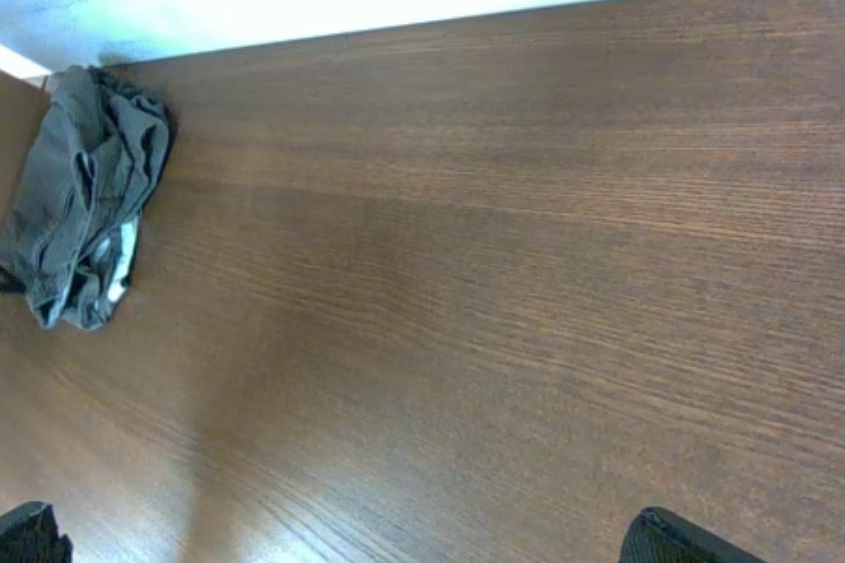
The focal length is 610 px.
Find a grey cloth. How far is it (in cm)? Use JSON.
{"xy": [96, 158], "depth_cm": 67.3}
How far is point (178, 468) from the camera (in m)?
0.568
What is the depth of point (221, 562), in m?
0.507
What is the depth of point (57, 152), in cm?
77.3
